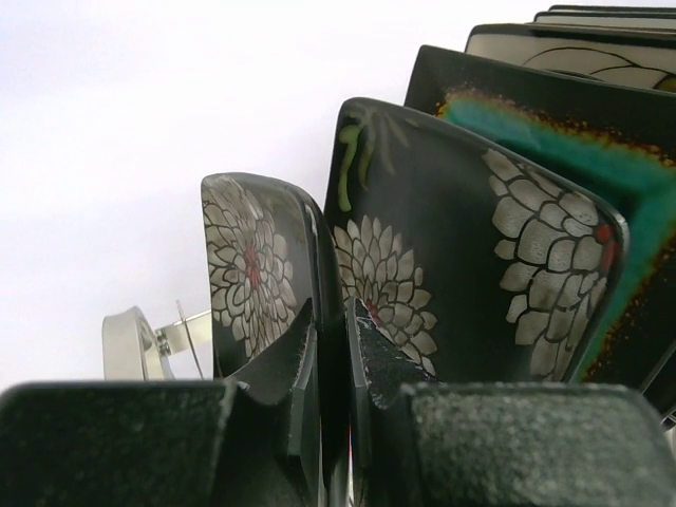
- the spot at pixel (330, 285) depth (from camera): 5.0 in.
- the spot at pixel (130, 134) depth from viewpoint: 15.1 in.
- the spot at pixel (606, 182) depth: 7.6 in.
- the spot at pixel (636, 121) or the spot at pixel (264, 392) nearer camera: The spot at pixel (264, 392).
